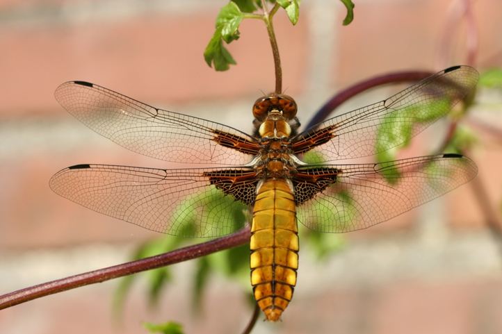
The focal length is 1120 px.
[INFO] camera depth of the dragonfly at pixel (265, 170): 191 mm
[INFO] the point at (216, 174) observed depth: 193 mm
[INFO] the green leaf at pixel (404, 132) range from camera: 204 mm
